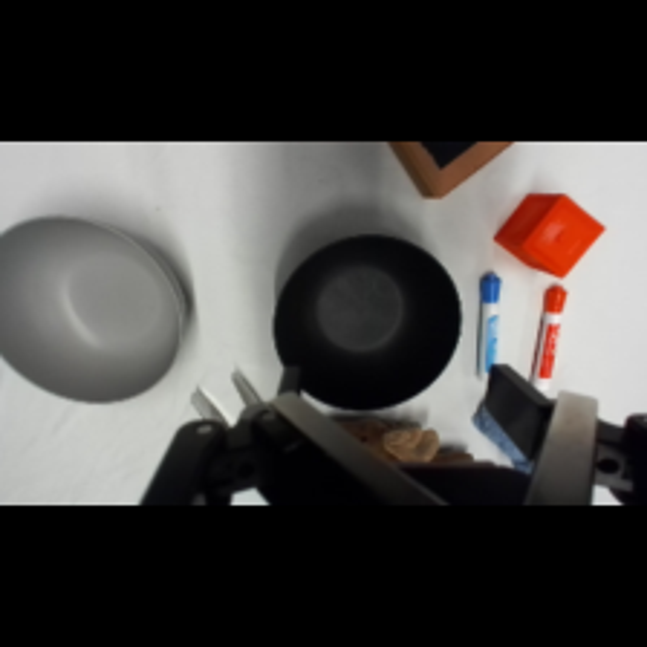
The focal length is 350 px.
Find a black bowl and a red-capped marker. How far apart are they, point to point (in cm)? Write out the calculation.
Black bowl: at (368, 322), depth ≈ 38.0 cm
Red-capped marker: at (556, 298), depth ≈ 36.9 cm
Difference in the image plane ≈ 19.9 cm
Depth difference = 38.0 - 36.9 = 1.1 cm
Distance = √(difference in the image plane² + depth difference²) = √(19.9² + 1.1²) = 19.9 cm
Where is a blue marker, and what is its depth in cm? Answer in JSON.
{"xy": [489, 287], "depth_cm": 36.3}
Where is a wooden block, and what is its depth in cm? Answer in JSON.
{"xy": [437, 168], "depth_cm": 30.2}
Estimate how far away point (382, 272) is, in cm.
36.3
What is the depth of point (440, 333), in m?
0.344
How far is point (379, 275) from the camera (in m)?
0.364
